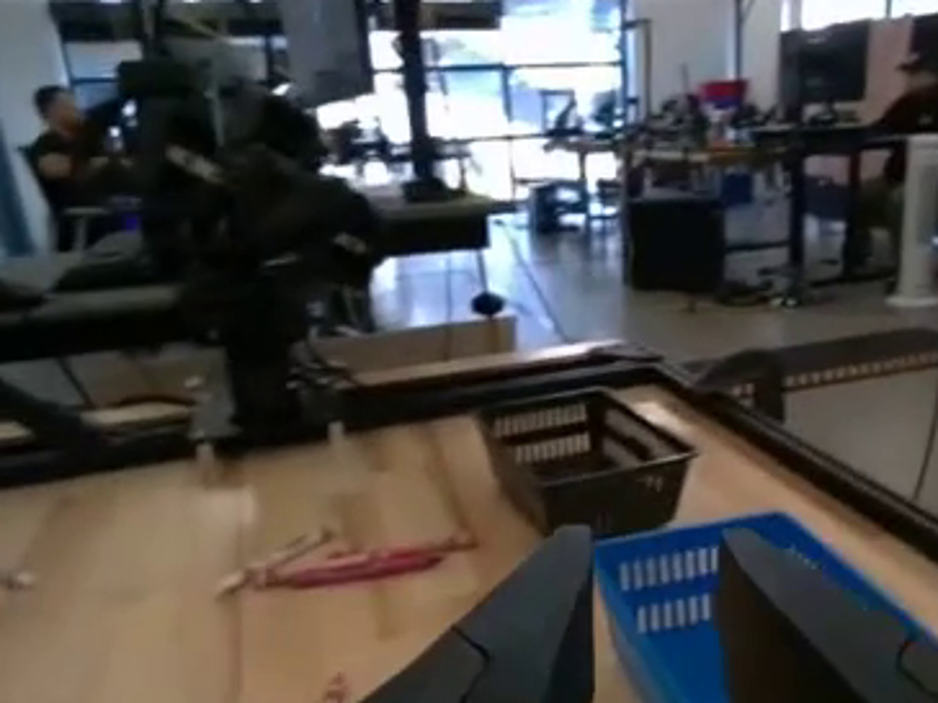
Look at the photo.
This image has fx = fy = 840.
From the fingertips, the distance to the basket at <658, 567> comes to 32.4 centimeters.
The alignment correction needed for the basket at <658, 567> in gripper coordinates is 2.8 centimeters right and 16.5 centimeters down.
